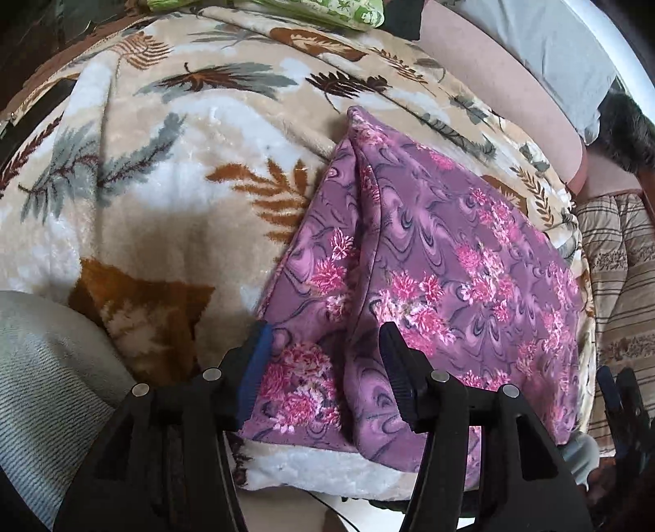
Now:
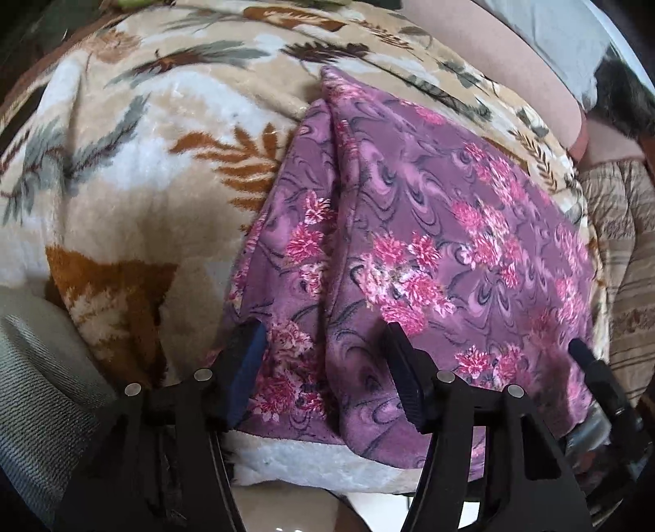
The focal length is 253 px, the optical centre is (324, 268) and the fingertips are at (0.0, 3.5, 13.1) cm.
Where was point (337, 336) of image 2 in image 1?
[354, 358]
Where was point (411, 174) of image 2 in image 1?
[424, 219]
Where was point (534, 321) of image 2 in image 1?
[521, 350]
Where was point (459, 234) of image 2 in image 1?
[461, 274]
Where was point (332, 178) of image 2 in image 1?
[355, 218]
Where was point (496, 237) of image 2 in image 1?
[492, 276]
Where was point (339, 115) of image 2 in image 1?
[364, 160]
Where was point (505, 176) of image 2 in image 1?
[505, 219]
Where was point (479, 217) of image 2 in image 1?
[478, 259]
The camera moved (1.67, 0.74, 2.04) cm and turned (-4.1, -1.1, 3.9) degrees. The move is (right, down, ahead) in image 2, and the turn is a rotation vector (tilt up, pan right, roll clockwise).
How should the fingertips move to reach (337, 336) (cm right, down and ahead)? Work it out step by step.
In image 1: (354, 358)
Lens distortion: too large to triangulate
Depth by eye ≈ 10.7 cm
Right of the camera = (x - centre x) · depth / focal length = (337 - 324) · 10.7 / 253 = 0.5 cm
Down from the camera = (y - centre y) · depth / focal length = (336 - 268) · 10.7 / 253 = 2.9 cm
From the fingertips = (right, down, depth) - fingertips = (0.5, 2.9, 10.7) - (0.0, 3.5, 13.1) = (0.5, -0.6, -2.4) cm
Between the fingers? maybe
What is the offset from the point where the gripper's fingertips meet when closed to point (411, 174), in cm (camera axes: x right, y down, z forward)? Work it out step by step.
In image 1: (424, 219)
Lens distortion: too large to triangulate
Depth by eye ≈ 14.1 cm
Right of the camera ≈ 5.3 cm
Down from the camera ≈ -5.8 cm
From the fingertips = (right, down, depth) - fingertips = (5.3, -5.8, 14.1) - (0.0, 3.5, 13.1) = (5.3, -9.3, 1.0) cm
Between the fingers? no
